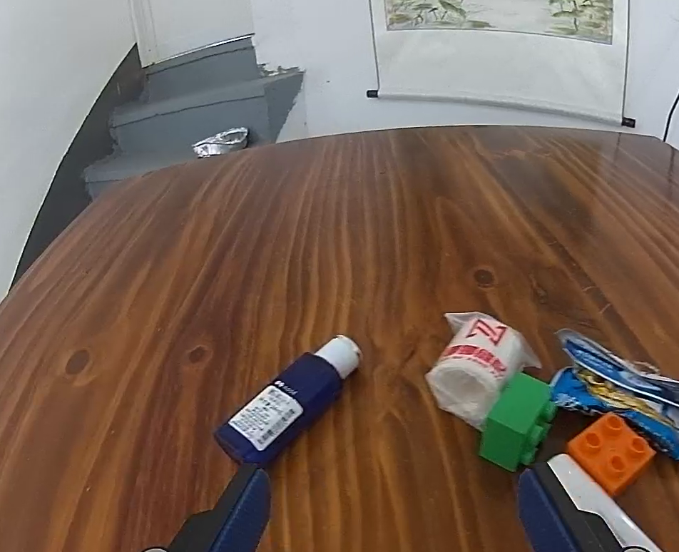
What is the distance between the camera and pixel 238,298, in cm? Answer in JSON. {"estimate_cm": 32}
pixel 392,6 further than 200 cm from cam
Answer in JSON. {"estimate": false}
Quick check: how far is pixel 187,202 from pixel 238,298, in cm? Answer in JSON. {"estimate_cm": 25}
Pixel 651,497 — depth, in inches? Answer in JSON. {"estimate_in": 6}
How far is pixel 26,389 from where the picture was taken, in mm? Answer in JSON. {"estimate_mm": 277}
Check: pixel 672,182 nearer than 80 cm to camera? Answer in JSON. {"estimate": true}
